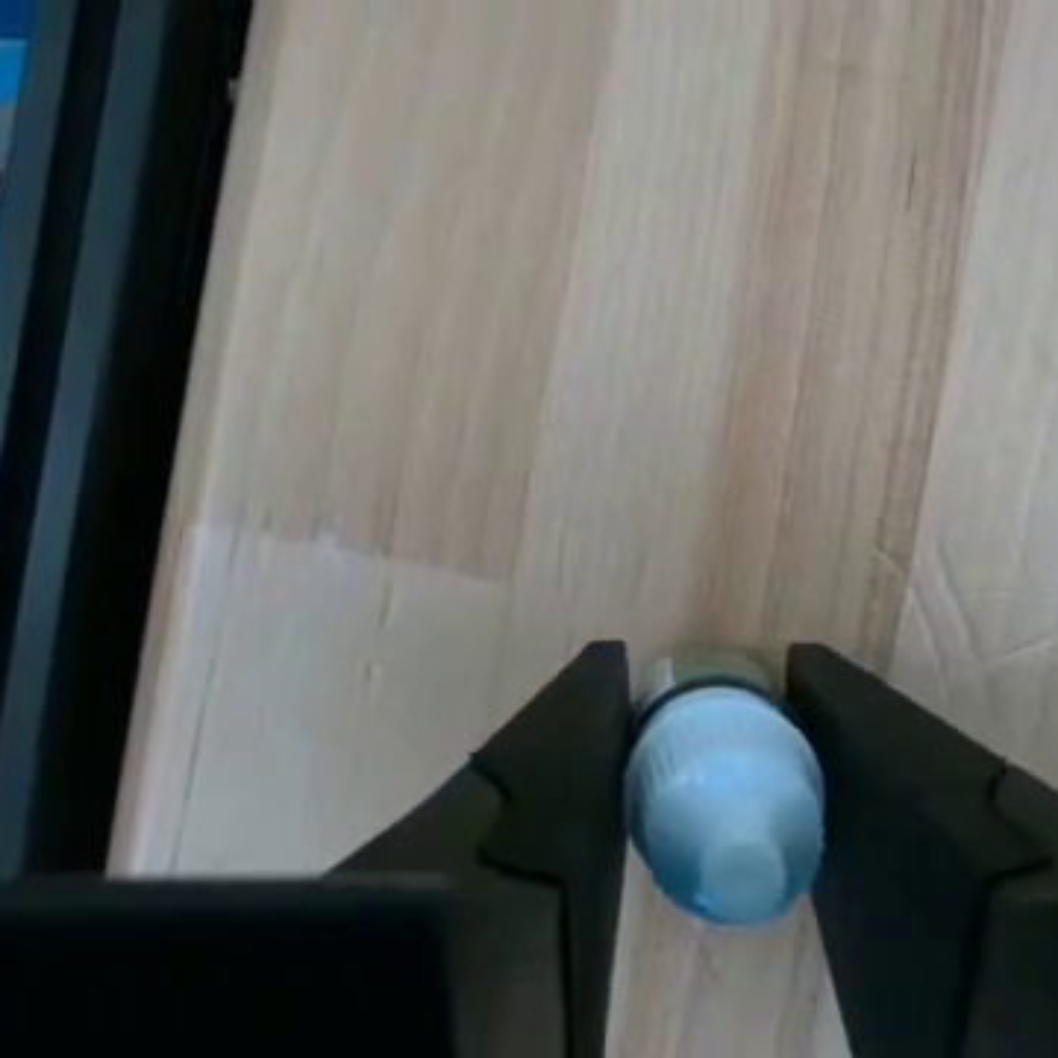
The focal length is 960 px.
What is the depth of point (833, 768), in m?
0.086
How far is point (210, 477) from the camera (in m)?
0.125
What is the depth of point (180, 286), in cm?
12.8
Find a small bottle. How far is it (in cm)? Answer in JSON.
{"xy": [721, 800], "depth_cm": 7.4}
